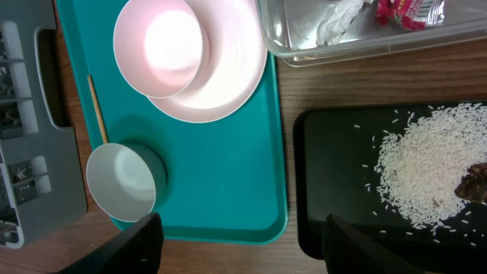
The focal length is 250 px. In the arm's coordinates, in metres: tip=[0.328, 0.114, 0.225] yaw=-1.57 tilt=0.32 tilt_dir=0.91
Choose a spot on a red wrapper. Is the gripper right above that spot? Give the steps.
Red wrapper: at (416, 14)
Spot straight below the gripper: (289, 122)
Gap right in the image ≈ 0.116 m
Gap up in the image ≈ 0.115 m
Image right, in the arm's axes = (cos(yaw), sin(yaw)) = (cos(-1.57), sin(-1.57)) = (0.001, -1.000)
Image up, in the arm's axes = (-sin(yaw), cos(yaw)) = (1.000, 0.001)
Move = gap right × image right + gap up × image up = 0.116 × (0.001, -1.000) + 0.115 × (1.000, 0.001) = (0.115, -0.116) m
Target = tip + move = (0.328, 0.114) + (0.115, -0.116) = (0.443, -0.002) m
Length of the move = √(0.115² + (-0.116)²) = 0.163 m
Lined up (within 0.02 m)? 0.163 ≥ 0.02, so no
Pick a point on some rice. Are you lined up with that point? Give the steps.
Rice: at (427, 157)
Spot straight below the gripper: (289, 122)
Gap right in the image ≈ 0.154 m
Gap up in the image ≈ -0.028 m
Image right, in the arm's axes = (cos(yaw), sin(yaw)) = (cos(-1.57), sin(-1.57)) = (0.001, -1.000)
Image up, in the arm's axes = (-sin(yaw), cos(yaw)) = (1.000, 0.001)
Move = gap right × image right + gap up × image up = 0.154 × (0.001, -1.000) + (-0.028) × (1.000, 0.001) = (-0.028, -0.154) m
Target = tip + move = (0.328, 0.114) + (-0.028, -0.154) = (0.300, -0.040) m
Length of the move = √((-0.028)² + (-0.154)²) = 0.157 m
Lined up (within 0.02 m)? 0.157 ≥ 0.02, so no
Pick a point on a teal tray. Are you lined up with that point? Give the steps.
Teal tray: at (224, 205)
Spot straight below the gripper: (289, 122)
Gap right in the image ≈ -0.088 m
Gap up in the image ≈ -0.129 m
Image right, in the arm's axes = (cos(yaw), sin(yaw)) = (cos(-1.57), sin(-1.57)) = (0.001, -1.000)
Image up, in the arm's axes = (-sin(yaw), cos(yaw)) = (1.000, 0.001)
Move = gap right × image right + gap up × image up = -0.088 × (0.001, -1.000) + (-0.129) × (1.000, 0.001) = (-0.129, 0.088) m
Target = tip + move = (0.328, 0.114) + (-0.129, 0.088) = (0.199, 0.202) m
Length of the move = √((-0.129)² + 0.088²) = 0.156 m
Lined up (within 0.02 m)? 0.156 ≥ 0.02, so no
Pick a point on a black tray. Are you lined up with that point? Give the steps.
Black tray: at (333, 151)
Spot straight below the gripper: (289, 122)
Gap right in the image ≈ 0.056 m
Gap up in the image ≈ -0.032 m
Image right, in the arm's axes = (cos(yaw), sin(yaw)) = (cos(-1.57), sin(-1.57)) = (0.001, -1.000)
Image up, in the arm's axes = (-sin(yaw), cos(yaw)) = (1.000, 0.001)
Move = gap right × image right + gap up × image up = 0.056 × (0.001, -1.000) + (-0.032) × (1.000, 0.001) = (-0.032, -0.056) m
Target = tip + move = (0.328, 0.114) + (-0.032, -0.056) = (0.296, 0.058) m
Length of the move = √((-0.032)² + (-0.056)²) = 0.064 m
Lined up (within 0.02 m)? 0.064 ≥ 0.02, so no
